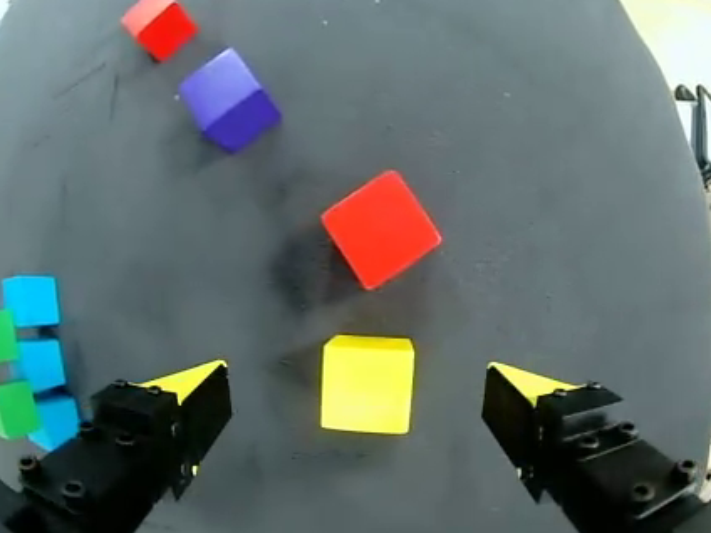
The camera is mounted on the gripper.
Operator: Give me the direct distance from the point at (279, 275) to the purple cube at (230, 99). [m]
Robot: 0.08m
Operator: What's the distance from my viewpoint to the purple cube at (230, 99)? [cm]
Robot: 12cm
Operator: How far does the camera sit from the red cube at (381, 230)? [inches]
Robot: 4in
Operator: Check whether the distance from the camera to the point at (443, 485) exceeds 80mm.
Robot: Yes
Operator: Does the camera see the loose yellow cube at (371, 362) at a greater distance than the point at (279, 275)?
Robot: No
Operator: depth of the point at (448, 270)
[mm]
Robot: 141mm
